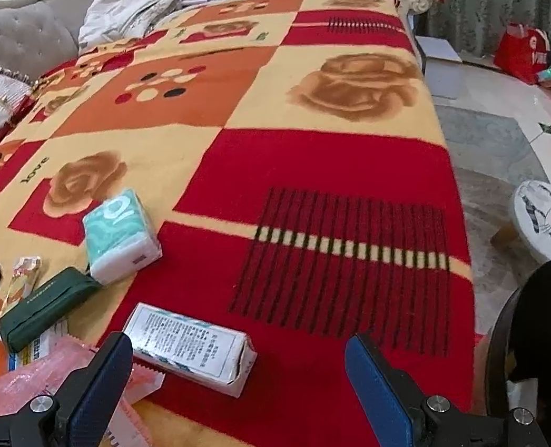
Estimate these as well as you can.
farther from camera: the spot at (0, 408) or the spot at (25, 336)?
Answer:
the spot at (25, 336)
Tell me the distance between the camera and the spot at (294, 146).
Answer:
29.7 centimetres
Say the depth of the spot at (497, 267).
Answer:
70.3 centimetres
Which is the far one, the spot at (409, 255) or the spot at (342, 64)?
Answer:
the spot at (342, 64)
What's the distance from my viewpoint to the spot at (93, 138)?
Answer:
39.0 centimetres
